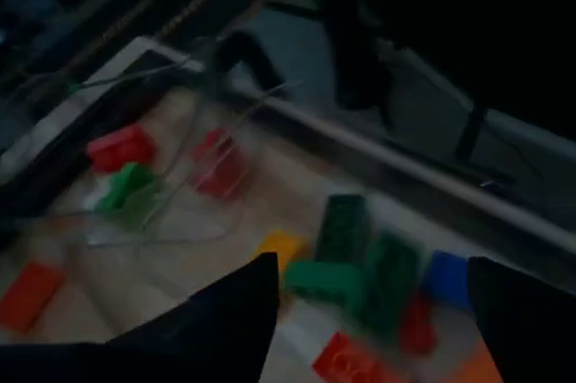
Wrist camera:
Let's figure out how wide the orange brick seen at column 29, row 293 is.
3.8 cm
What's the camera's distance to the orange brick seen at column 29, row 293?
36.5 cm
